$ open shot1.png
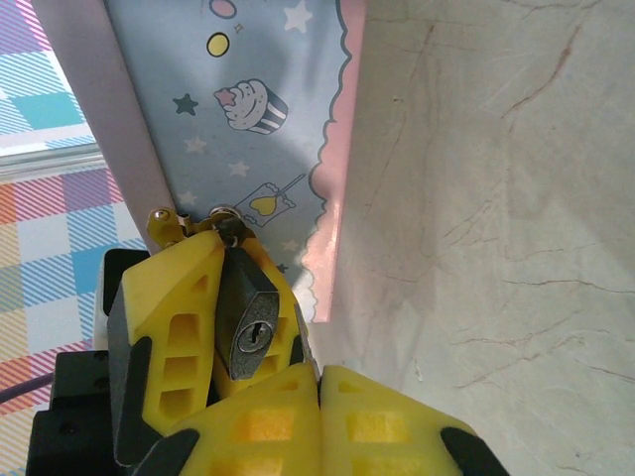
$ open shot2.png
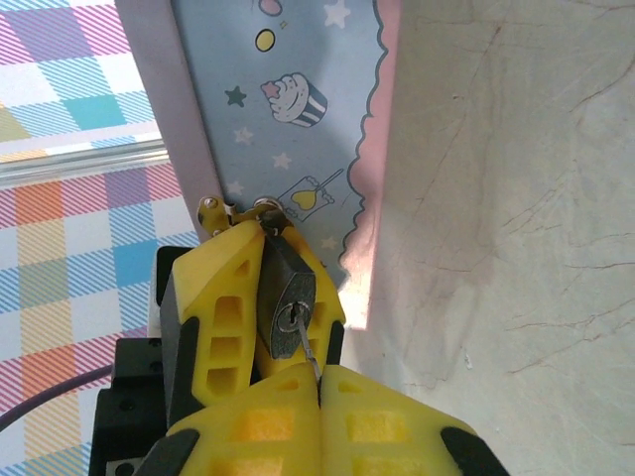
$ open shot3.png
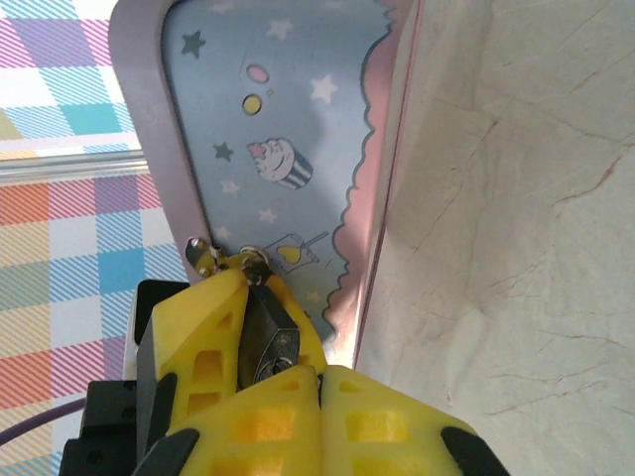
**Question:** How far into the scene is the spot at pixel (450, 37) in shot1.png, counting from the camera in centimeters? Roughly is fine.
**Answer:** 13 cm

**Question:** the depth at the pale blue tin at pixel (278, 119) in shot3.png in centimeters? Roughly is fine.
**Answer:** 10 cm

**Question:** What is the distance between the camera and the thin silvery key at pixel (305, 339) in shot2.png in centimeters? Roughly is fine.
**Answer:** 12 cm

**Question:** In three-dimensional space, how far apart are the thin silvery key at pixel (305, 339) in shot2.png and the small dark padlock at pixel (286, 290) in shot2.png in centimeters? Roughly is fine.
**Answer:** 2 cm

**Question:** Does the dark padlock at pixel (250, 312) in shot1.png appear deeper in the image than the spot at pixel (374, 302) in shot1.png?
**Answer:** no

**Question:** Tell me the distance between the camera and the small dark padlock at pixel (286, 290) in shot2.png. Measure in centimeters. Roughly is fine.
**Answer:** 12 cm

